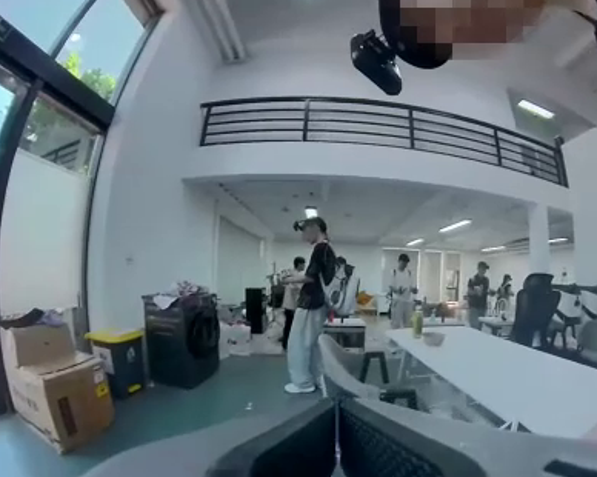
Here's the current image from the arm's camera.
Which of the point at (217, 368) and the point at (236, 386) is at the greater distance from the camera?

the point at (217, 368)

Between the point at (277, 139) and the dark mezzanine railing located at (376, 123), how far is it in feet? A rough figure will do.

roughly 4 feet

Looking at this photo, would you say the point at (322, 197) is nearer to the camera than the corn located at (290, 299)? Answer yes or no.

I can't tell, because I don't see any corn.

